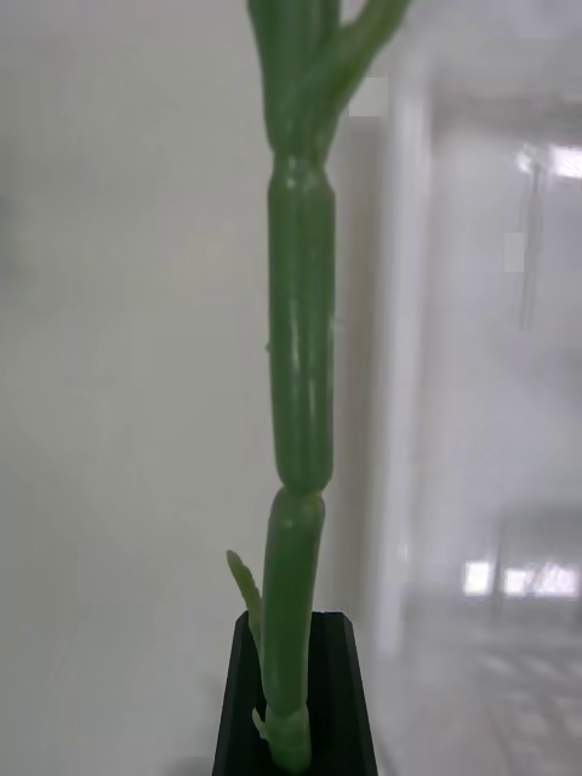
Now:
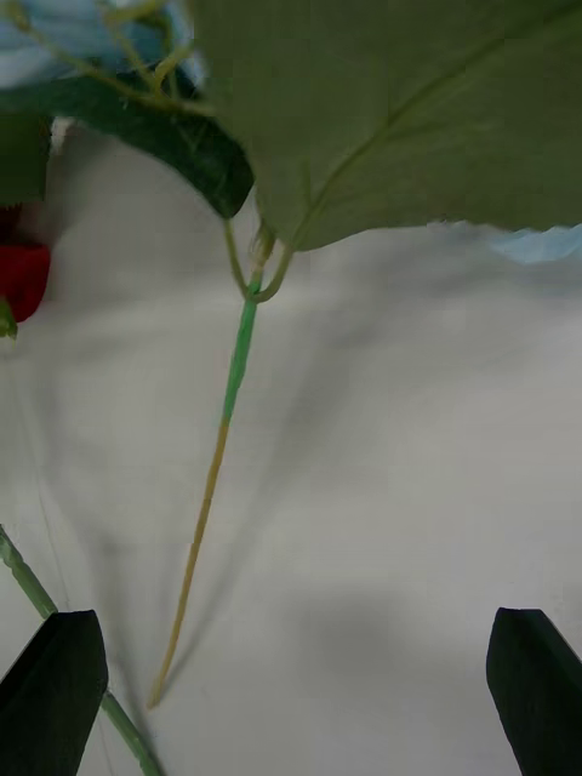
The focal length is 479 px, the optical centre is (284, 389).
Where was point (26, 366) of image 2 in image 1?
out of view
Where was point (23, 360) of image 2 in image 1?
out of view
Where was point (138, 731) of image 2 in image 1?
out of view
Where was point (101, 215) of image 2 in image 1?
out of view
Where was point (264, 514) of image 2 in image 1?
out of view
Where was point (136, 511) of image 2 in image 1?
out of view
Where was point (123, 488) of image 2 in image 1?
out of view
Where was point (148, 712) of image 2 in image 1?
out of view
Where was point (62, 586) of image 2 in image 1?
out of view
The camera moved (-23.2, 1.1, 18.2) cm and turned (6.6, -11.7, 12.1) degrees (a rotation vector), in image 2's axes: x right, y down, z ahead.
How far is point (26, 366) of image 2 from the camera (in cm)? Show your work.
Match in image 1: out of view, so can't triangulate
Estimated depth: about 18.4 cm
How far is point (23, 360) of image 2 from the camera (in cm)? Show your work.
Match in image 1: out of view, so can't triangulate
Estimated depth: about 18.4 cm
